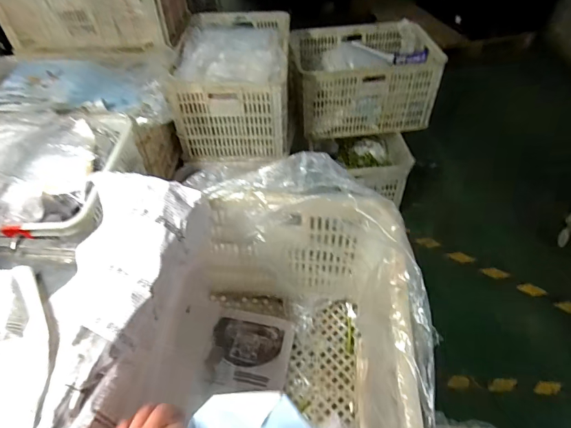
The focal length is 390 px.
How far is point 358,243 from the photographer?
0.698 meters

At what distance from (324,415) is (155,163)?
95.7 cm

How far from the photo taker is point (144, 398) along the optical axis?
0.529 metres

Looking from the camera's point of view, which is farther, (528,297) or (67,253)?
(528,297)

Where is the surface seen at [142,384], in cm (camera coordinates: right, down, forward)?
(-19.3, 23.1, 52.9)

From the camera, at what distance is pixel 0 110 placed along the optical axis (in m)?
1.085

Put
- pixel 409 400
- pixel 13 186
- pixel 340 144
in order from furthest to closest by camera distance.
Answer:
pixel 340 144
pixel 13 186
pixel 409 400

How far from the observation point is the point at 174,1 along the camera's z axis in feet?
4.837

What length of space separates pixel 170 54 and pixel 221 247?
0.913 metres

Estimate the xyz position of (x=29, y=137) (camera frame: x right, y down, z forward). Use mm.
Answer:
(-698, -209, 1064)

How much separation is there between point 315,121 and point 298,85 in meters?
0.171

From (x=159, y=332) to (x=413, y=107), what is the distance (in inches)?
59.67

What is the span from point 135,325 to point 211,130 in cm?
101.2

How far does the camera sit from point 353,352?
0.780 m

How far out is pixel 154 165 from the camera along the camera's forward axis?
51.66 inches

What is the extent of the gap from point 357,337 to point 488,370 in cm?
118.4

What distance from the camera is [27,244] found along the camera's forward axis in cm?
70.5

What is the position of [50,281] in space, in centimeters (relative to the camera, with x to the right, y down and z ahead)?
(-39.9, 11.5, 66.4)

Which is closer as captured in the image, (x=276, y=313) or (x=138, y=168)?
(x=276, y=313)

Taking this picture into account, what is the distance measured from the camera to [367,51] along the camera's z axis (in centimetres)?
181.9

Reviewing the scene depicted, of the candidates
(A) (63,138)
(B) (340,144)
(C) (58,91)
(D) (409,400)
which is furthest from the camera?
(B) (340,144)

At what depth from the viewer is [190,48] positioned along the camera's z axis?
1.488 metres

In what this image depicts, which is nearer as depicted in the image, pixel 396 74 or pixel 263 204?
pixel 263 204
